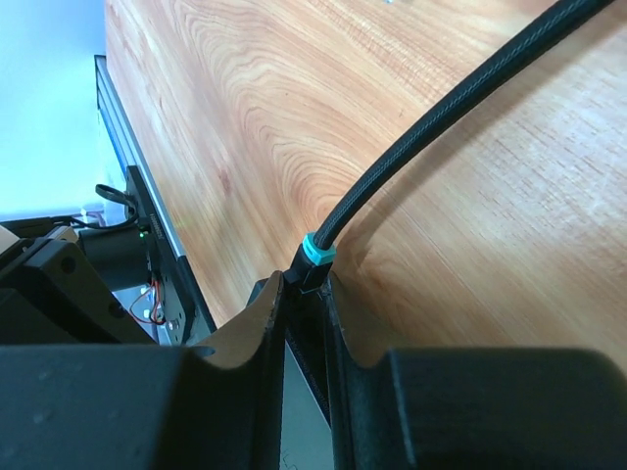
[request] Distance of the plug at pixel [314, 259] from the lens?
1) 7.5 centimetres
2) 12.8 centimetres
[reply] 2) 12.8 centimetres
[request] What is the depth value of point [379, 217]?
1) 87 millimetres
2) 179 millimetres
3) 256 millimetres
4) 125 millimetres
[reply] 4) 125 millimetres
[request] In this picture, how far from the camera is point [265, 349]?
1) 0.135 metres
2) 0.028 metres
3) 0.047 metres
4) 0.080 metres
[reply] 4) 0.080 metres
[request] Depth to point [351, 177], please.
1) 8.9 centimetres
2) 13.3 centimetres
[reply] 2) 13.3 centimetres
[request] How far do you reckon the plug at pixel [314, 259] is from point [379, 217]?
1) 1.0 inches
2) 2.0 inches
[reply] 1) 1.0 inches
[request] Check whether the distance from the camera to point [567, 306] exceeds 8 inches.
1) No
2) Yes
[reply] 1) No
